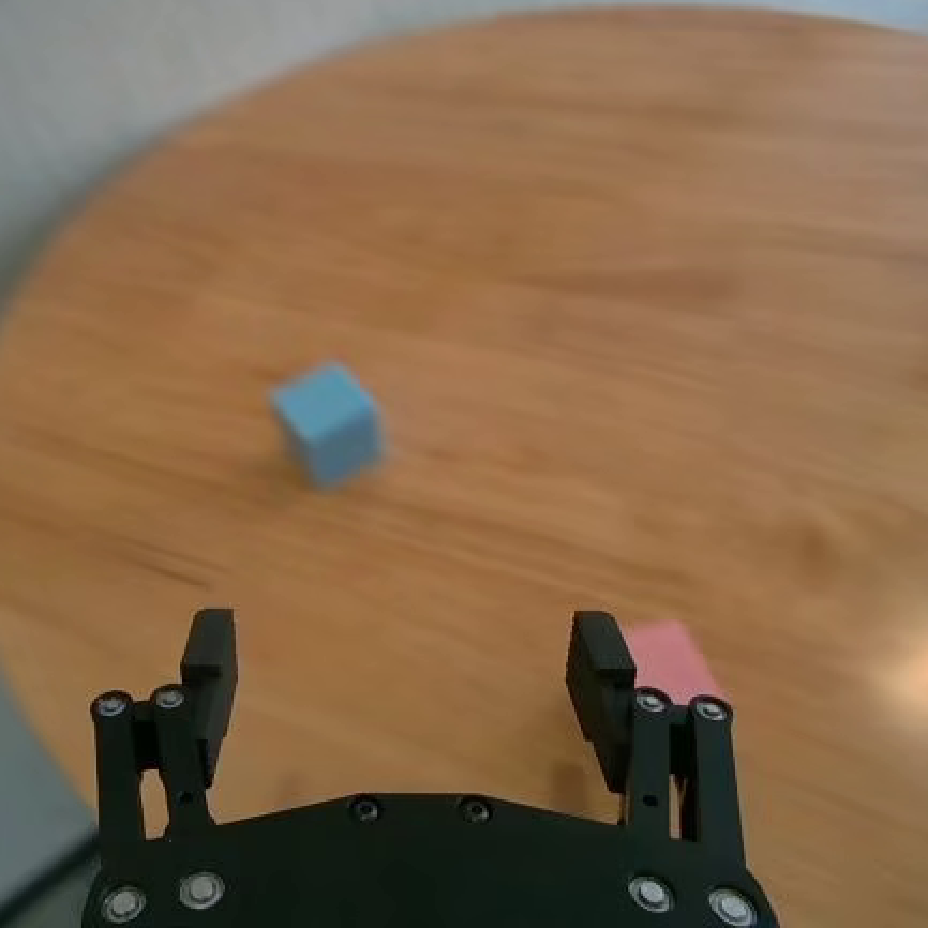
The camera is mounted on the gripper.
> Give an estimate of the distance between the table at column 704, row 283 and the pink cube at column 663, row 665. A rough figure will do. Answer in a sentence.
The table and the pink cube at column 663, row 665 are 0.21 metres apart.
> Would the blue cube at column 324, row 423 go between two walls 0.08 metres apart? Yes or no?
Yes.
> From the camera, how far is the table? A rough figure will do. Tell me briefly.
The depth of the table is 0.38 metres.
